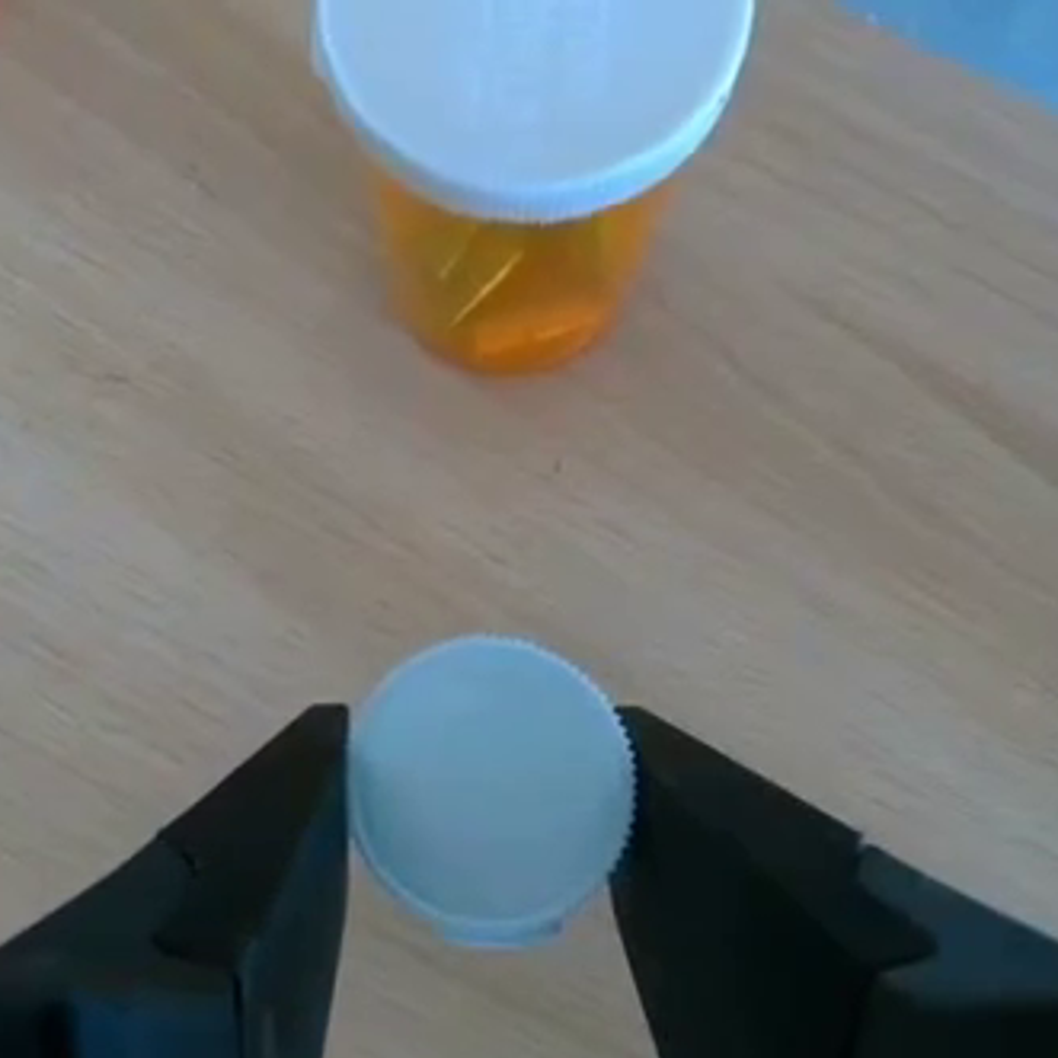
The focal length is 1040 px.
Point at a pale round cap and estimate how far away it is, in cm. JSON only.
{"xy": [490, 755], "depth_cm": 9.5}
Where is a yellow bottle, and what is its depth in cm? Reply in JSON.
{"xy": [532, 107], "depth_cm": 9.9}
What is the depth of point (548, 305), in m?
0.151
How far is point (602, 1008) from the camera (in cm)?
14.9
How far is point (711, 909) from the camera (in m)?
0.083
